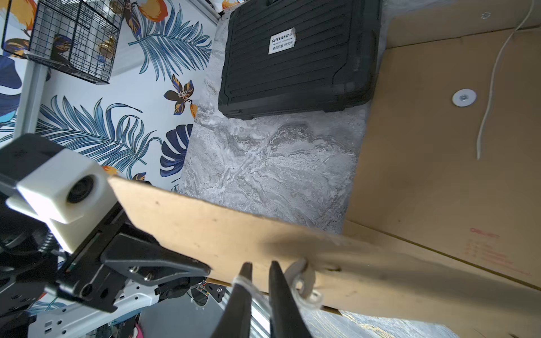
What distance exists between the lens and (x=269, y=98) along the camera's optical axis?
0.41 m

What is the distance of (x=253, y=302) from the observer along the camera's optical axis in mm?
451

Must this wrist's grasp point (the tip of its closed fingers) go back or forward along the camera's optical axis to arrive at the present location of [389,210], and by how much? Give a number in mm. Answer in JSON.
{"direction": "forward", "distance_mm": 220}

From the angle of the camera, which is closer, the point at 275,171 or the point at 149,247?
the point at 149,247

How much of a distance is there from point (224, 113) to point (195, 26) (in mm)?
412

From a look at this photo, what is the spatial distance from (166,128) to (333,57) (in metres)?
0.60

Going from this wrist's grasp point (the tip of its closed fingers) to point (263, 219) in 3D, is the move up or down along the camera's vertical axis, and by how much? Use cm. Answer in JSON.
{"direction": "up", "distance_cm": 2.9}

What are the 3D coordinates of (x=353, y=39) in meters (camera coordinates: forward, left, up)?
(0.313, -0.152, 0.195)

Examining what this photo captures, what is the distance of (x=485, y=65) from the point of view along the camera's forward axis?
27.0 cm

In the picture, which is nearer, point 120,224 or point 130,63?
point 120,224

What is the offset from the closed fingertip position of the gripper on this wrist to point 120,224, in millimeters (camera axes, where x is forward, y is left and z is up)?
(71, 125, 2)

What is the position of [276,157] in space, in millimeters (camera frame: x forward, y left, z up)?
(470, -36, 20)

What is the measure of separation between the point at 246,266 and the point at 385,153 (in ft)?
1.10

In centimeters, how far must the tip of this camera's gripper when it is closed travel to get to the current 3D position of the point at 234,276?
8.6

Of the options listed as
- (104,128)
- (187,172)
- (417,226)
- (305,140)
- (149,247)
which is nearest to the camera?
(149,247)

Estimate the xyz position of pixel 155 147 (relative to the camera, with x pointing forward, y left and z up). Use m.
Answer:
(0.683, 0.384, 0.061)

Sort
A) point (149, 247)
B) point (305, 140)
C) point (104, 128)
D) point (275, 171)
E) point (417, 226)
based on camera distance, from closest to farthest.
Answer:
point (149, 247), point (417, 226), point (305, 140), point (275, 171), point (104, 128)

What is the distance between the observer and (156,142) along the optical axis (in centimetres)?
68.2

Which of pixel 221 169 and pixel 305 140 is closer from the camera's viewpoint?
pixel 305 140

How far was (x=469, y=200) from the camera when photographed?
10.32 inches

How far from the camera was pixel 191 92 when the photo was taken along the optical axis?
737 millimetres

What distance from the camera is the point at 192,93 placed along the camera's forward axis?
74.3cm

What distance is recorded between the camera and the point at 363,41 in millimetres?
308

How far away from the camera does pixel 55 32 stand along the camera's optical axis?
42.6cm

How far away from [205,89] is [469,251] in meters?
0.75

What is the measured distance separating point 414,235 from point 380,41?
329mm

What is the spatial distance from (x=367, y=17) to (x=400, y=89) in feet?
0.41
